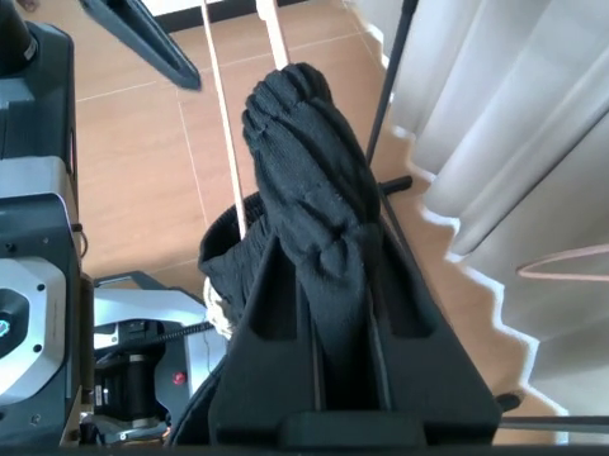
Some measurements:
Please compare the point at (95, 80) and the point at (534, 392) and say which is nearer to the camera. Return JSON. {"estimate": "point at (534, 392)"}
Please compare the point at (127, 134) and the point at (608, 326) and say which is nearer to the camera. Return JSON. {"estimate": "point at (608, 326)"}
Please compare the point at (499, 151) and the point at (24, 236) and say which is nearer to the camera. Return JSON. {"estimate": "point at (24, 236)"}
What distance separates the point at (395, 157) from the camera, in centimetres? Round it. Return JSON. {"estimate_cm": 155}
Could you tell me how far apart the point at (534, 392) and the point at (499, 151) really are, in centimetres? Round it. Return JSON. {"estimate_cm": 70}
